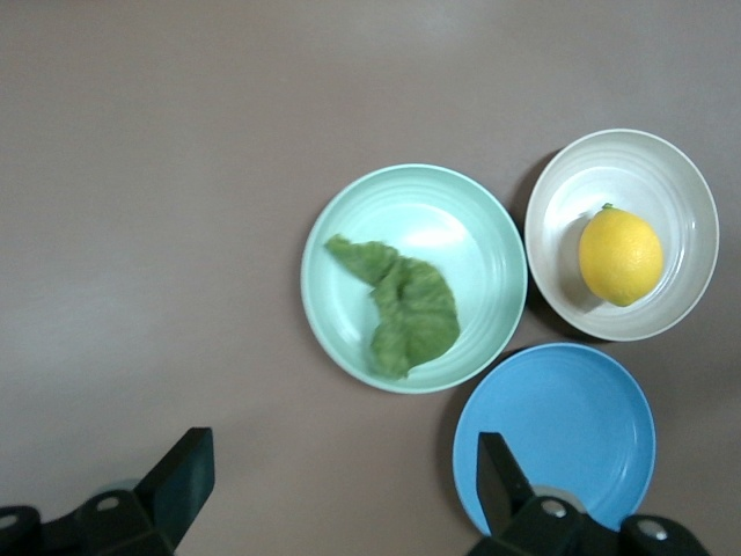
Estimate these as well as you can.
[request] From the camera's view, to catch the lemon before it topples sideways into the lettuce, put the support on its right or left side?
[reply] left
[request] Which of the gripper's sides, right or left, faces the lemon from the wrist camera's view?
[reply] right
